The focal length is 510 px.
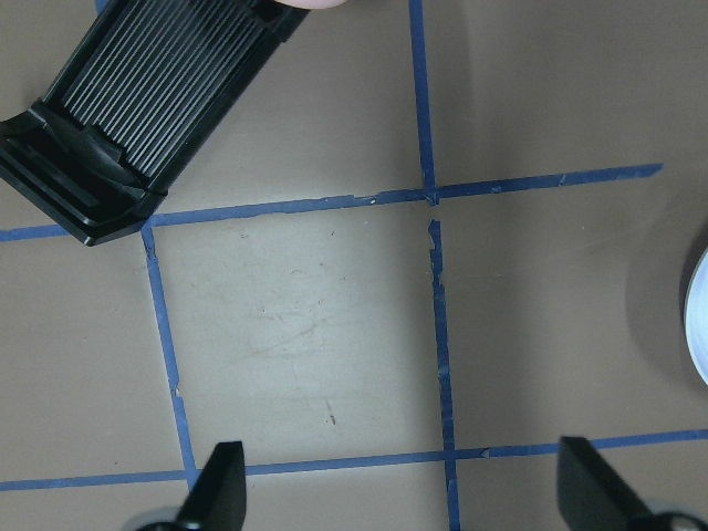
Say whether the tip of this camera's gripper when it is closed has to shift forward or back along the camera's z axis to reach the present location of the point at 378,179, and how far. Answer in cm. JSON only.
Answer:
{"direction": "forward", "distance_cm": 25.4}

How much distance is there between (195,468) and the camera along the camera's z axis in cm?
47.4

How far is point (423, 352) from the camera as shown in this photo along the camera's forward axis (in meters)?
0.445

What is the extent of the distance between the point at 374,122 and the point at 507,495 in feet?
1.163

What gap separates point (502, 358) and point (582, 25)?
27.2cm

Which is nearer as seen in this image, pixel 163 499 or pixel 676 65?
pixel 676 65

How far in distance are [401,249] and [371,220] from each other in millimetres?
35

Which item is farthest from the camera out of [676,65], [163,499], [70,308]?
[163,499]

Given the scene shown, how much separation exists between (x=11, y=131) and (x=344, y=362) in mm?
310

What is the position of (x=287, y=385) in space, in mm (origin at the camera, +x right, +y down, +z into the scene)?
(-62, 105, 455)

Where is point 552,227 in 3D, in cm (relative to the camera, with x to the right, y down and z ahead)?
(16.0, -3.3, 41.9)

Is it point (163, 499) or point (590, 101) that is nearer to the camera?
point (590, 101)

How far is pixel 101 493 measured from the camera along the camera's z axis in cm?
48.2

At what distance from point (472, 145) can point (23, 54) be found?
0.359 m

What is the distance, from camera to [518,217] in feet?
1.372

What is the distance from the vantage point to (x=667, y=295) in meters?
0.430

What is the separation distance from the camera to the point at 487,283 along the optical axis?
0.431m

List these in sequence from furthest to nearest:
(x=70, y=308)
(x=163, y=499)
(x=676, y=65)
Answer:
(x=163, y=499) → (x=70, y=308) → (x=676, y=65)

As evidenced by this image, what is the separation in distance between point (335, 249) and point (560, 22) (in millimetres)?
244

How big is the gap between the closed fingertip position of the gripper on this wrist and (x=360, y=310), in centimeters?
27.9

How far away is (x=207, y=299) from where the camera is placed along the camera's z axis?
1.440 feet

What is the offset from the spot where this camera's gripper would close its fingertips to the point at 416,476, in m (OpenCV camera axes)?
(0.042, 0.134, 0.311)

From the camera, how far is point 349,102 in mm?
401

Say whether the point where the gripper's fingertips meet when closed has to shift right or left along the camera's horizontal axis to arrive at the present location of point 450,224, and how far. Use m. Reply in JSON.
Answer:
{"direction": "right", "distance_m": 0.064}

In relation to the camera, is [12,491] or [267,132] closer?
[267,132]

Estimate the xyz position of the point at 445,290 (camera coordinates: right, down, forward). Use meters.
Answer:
(0.075, 0.019, 0.433)

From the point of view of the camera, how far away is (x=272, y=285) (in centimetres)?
43.5
